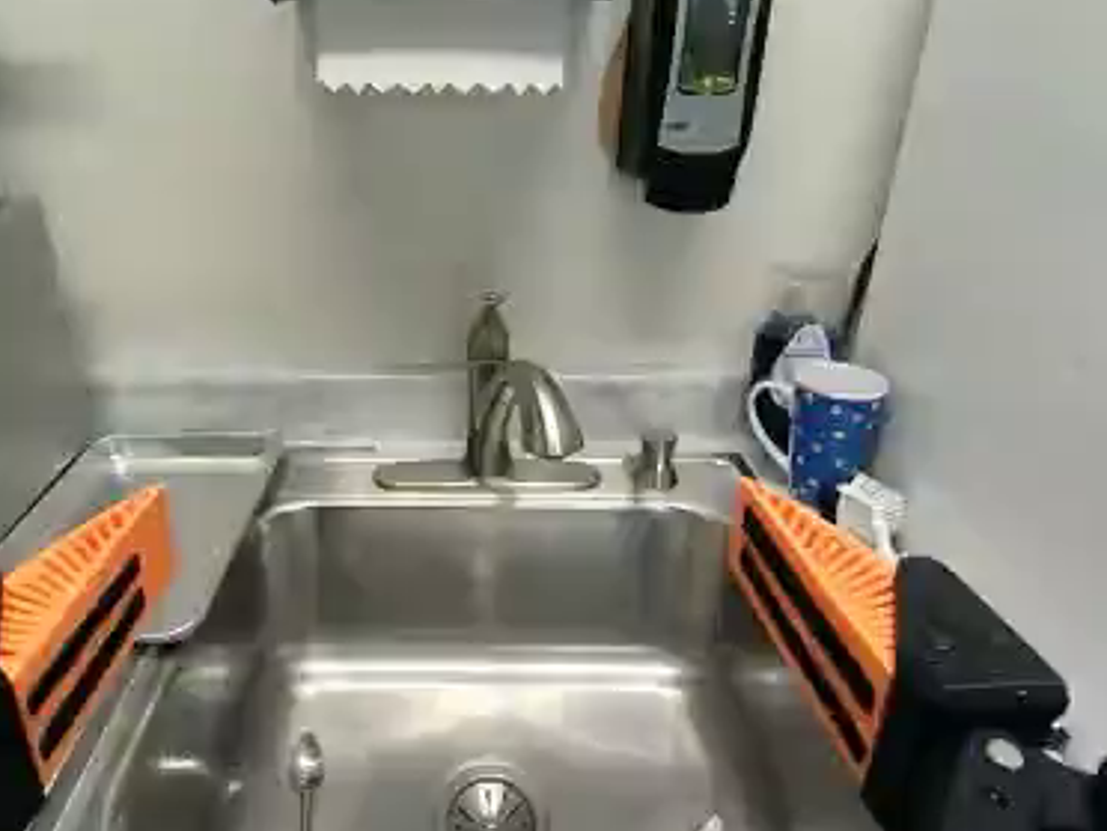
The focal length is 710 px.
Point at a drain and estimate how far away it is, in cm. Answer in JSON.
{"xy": [489, 829], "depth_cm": 68.5}
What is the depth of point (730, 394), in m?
0.87
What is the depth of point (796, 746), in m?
0.59
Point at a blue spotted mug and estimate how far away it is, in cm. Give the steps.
Position in the image: (840, 412)
Edge pixels: (792, 412), (874, 454)
Span in pixels = √((874 − 792)² + (454 − 412)²) = 92 px
True span ≈ 9.1 cm
Depth = focal length × true span / span in pixels = 710 × 9.1 / 92 = 70.2 cm
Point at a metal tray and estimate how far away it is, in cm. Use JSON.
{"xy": [218, 475], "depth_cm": 84.1}
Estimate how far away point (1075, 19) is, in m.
0.50
